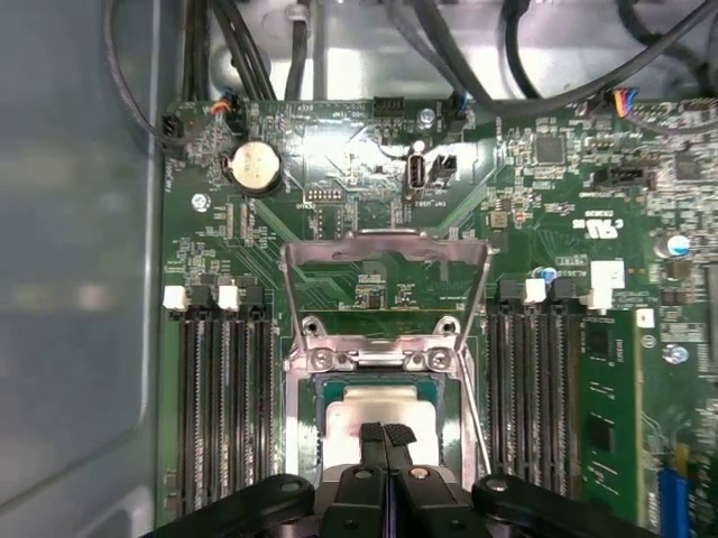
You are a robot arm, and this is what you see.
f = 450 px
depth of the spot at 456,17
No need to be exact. About 0.20 m.
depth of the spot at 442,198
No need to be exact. About 0.19 m.
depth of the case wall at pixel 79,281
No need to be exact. About 0.13 m.
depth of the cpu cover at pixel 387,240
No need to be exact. About 0.18 m.
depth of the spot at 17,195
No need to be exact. About 0.11 m.
